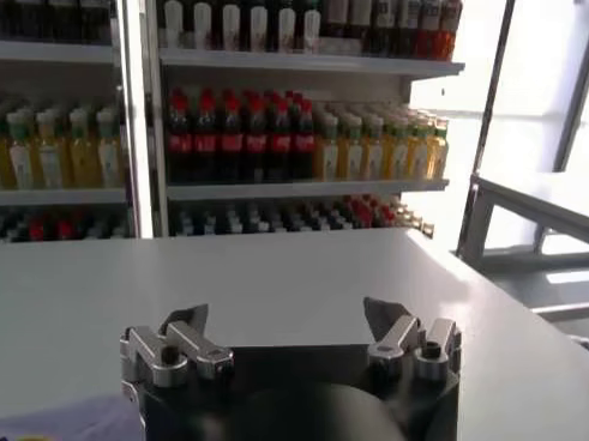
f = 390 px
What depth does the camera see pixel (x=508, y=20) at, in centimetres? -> 108.6 centimetres.
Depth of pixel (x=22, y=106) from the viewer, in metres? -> 1.118 metres.
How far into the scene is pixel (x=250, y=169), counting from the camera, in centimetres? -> 115.8 centimetres.
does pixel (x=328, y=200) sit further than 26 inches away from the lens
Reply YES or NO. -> YES.
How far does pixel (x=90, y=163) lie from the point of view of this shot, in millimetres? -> 1043 millimetres.
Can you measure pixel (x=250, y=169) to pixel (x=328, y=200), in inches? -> 16.9 inches.
